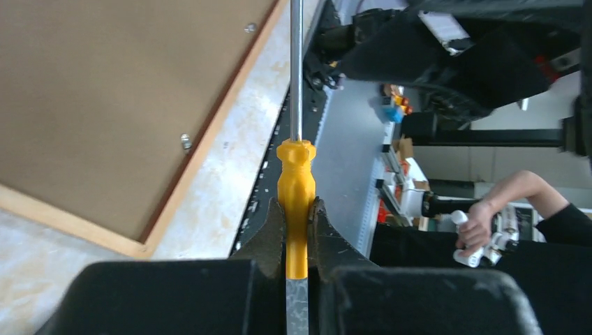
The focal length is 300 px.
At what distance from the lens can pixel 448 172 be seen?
487.1 cm

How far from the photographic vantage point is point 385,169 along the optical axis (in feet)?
3.343

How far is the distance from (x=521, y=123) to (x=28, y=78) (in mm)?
4355

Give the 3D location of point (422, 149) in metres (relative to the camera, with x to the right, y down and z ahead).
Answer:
(1.901, -0.291, 4.728)

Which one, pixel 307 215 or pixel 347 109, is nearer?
pixel 307 215

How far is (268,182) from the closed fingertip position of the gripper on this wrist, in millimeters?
331

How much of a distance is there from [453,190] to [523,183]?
4638mm

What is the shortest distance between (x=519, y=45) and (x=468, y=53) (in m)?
0.032

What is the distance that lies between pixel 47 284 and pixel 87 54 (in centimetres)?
18.9

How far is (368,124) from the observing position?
0.848 meters

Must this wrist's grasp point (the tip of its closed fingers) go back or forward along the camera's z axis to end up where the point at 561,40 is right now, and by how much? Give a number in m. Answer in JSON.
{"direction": "forward", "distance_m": 0.026}

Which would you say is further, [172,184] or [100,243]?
[172,184]

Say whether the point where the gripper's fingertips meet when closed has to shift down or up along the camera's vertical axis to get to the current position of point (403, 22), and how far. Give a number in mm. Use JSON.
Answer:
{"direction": "up", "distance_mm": 120}

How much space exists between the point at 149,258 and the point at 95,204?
0.081m

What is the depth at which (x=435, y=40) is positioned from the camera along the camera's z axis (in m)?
0.213

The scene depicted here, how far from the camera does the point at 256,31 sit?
1.417ft

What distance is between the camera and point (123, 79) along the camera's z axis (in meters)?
0.273

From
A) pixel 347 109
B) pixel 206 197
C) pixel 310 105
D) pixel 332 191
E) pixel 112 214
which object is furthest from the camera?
pixel 347 109

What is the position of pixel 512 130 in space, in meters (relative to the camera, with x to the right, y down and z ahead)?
(2.564, -0.445, 3.627)

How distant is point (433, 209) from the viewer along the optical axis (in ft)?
3.626

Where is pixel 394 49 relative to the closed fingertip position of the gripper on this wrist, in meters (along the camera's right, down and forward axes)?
(0.064, -0.100, 0.057)

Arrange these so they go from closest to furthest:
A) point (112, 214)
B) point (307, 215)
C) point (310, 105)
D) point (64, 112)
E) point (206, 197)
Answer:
point (307, 215)
point (64, 112)
point (112, 214)
point (206, 197)
point (310, 105)

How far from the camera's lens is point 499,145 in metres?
3.789

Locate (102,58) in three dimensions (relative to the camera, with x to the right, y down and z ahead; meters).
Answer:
(-0.171, -0.094, 0.258)

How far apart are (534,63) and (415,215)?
39.65 inches

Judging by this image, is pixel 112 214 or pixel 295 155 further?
pixel 112 214

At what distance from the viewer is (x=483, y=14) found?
0.450ft
